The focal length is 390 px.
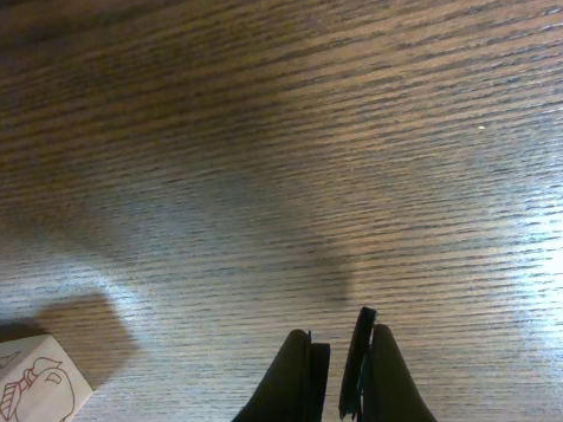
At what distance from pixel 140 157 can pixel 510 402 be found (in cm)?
13.1

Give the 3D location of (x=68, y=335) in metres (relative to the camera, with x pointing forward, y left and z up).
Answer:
(0.144, 0.076, -0.045)

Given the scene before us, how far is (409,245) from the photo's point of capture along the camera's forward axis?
0.098m

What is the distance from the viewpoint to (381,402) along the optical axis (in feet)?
0.188

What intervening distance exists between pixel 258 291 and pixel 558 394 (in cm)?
9.5

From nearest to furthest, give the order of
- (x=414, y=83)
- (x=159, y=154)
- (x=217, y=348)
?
(x=414, y=83)
(x=159, y=154)
(x=217, y=348)

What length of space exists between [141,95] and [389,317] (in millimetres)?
90

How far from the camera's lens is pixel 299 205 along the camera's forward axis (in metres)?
0.101

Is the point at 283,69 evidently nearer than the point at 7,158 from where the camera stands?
Yes

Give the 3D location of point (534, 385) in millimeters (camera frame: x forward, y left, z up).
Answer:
(108, -76, -52)

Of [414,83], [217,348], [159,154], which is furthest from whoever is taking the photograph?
[217,348]

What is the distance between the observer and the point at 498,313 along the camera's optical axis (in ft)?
0.330

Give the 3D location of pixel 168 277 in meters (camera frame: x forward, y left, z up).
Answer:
(0.121, 0.034, -0.020)

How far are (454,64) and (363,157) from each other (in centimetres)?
2.8

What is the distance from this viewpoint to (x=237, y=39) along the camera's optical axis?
87mm

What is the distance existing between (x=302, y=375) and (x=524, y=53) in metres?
0.077

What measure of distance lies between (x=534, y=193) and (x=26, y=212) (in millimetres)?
142

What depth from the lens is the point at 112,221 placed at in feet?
0.385

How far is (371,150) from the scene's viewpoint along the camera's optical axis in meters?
0.091

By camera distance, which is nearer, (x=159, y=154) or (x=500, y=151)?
(x=500, y=151)

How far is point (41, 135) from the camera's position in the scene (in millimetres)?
110

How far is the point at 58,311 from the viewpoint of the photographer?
0.140 m

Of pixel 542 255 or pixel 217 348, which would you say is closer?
pixel 542 255
